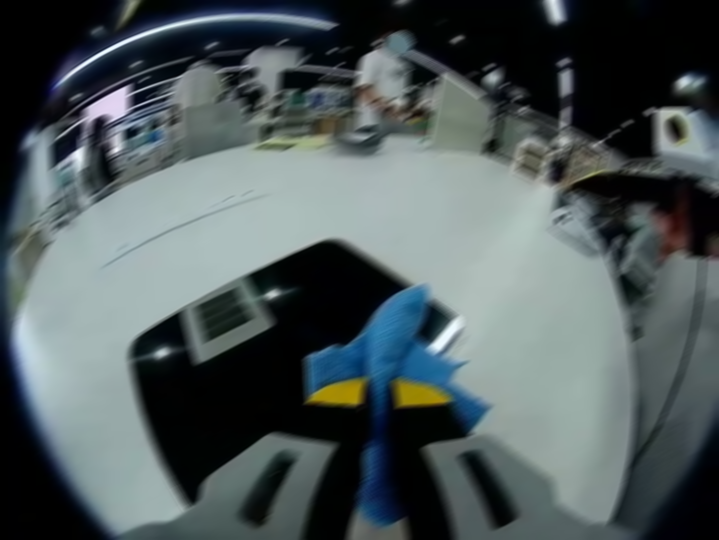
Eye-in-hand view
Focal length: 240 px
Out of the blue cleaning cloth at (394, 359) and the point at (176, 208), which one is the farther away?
the point at (176, 208)

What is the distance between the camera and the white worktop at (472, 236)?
roughly 11.9 inches

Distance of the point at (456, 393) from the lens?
roughly 4.2 inches

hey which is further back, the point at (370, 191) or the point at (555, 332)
the point at (370, 191)

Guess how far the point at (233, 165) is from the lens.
roughly 19.2 inches

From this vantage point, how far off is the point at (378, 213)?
roughly 12.5 inches

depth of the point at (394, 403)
roughly 3.4 inches

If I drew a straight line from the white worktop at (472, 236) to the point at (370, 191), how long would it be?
roughly 7.2 inches

